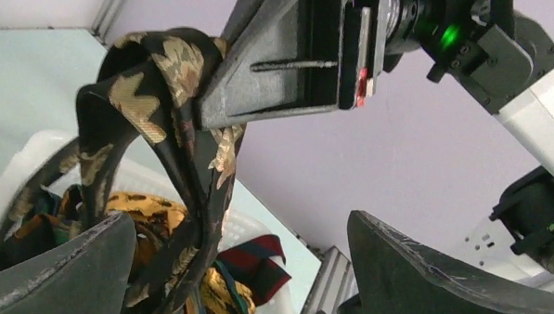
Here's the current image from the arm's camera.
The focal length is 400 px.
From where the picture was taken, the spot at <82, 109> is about 16.4 cm away.
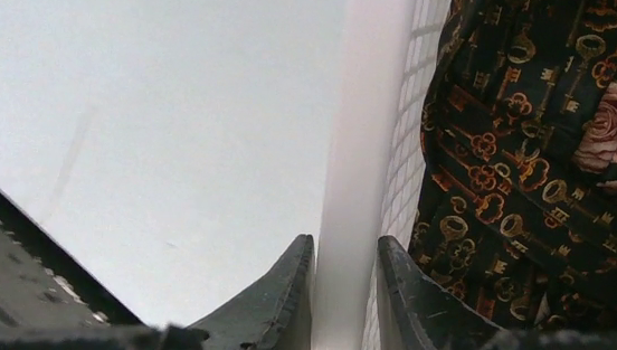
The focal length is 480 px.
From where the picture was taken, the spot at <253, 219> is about 24.3 cm away.
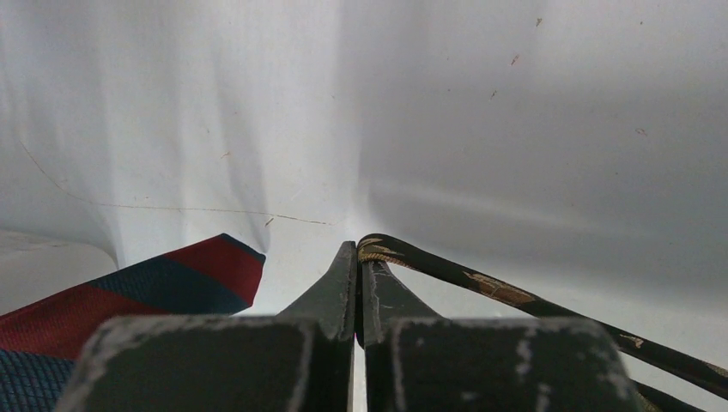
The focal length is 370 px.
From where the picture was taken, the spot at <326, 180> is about 17.0 cm away.
